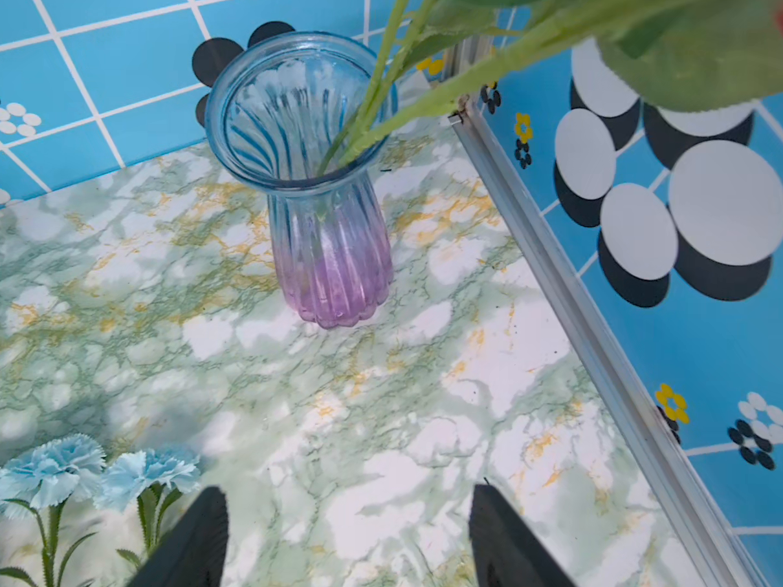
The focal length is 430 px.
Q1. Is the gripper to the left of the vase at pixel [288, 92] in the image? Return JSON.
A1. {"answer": false}

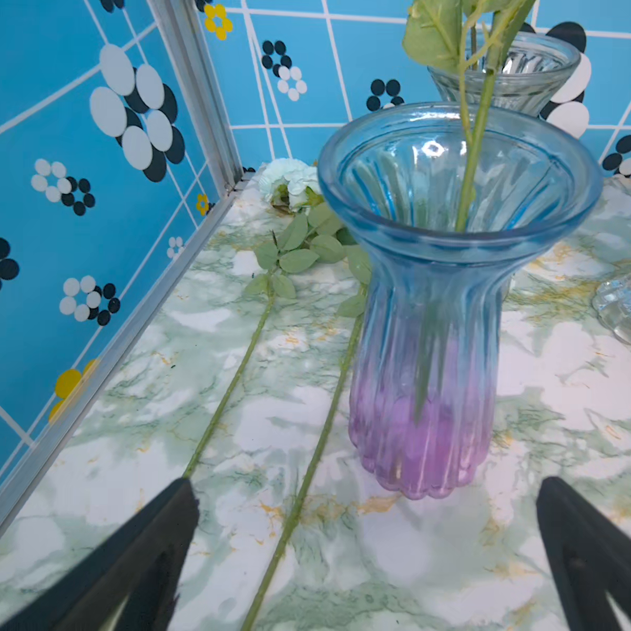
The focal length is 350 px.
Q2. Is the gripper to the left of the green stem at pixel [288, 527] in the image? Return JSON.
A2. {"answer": false}

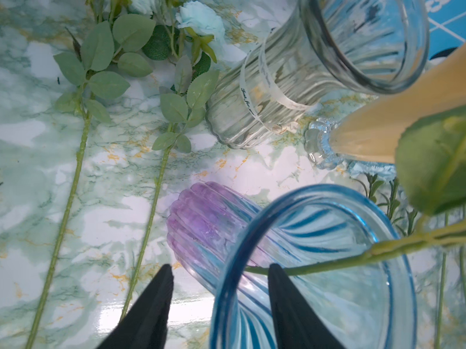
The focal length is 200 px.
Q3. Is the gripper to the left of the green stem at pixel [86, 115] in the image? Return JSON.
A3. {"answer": false}

